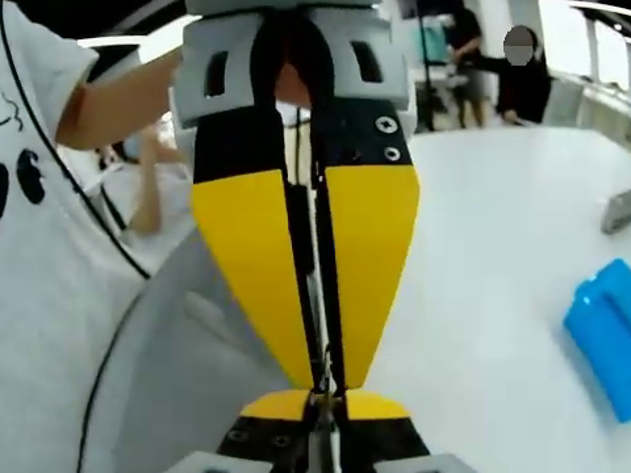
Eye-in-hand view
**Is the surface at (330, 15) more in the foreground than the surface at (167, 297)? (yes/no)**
Yes

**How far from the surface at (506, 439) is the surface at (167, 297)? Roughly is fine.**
325mm

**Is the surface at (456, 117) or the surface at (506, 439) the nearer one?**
The surface at (506, 439)

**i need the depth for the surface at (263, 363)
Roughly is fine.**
246mm

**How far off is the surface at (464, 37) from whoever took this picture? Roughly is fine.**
1637mm

